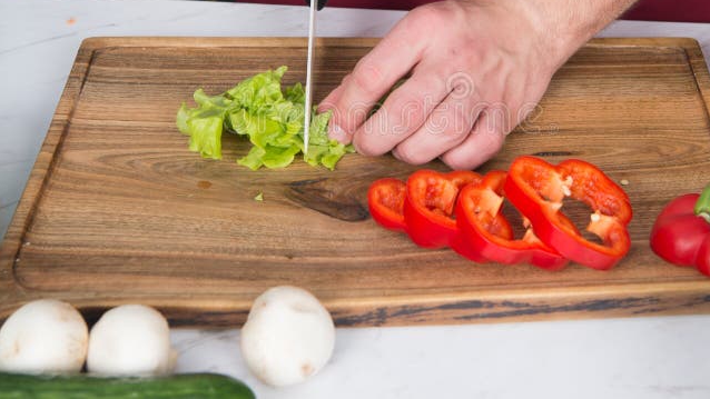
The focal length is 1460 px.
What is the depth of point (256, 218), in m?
0.826
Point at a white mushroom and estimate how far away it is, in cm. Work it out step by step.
Position in the image: (287, 336)
Opposite edges: (273, 386), (301, 288)
Size in pixels = √((301 − 273)² + (386 − 288)²) = 102 px
Actual size ≈ 5.0 cm
Distance = focal length × actual size / size in pixels = 1460 × 5.0 / 102 = 71.6 cm
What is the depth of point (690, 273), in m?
0.789
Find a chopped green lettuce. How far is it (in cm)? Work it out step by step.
Position in the image: (259, 123)
Opposite edges: (179, 110), (351, 148)
Size in pixels = √((351 − 179)² + (148 − 110)²) = 176 px
Actual size ≈ 10.5 cm
Distance = focal length × actual size / size in pixels = 1460 × 10.5 / 176 = 87.1 cm
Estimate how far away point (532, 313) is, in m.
0.782
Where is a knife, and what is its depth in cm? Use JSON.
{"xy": [316, 2], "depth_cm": 87.2}
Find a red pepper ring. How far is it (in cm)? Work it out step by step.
Position in the image: (579, 186)
Opposite edges: (512, 163), (628, 249)
Size in pixels = √((628 − 512)² + (249 − 163)²) = 144 px
Actual size ≈ 8.0 cm
Distance = focal length × actual size / size in pixels = 1460 × 8.0 / 144 = 81.1 cm
